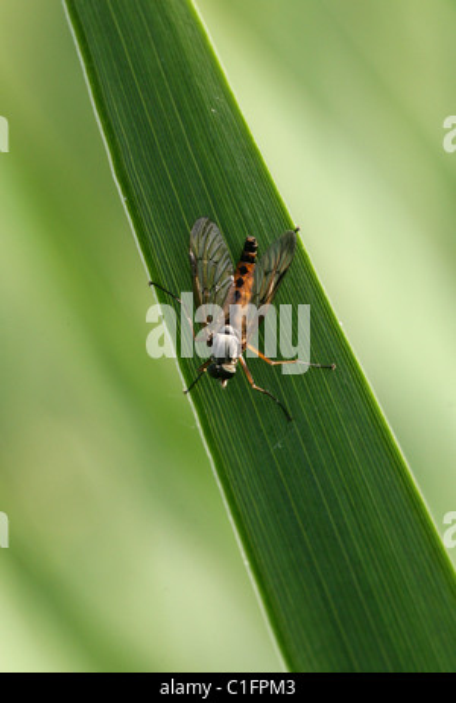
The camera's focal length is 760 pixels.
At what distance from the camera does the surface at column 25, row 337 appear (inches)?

2.4

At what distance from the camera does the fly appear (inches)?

2.4

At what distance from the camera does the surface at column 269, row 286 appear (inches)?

2.2

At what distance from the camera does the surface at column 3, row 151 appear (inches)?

2.4

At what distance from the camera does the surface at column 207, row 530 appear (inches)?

2.3

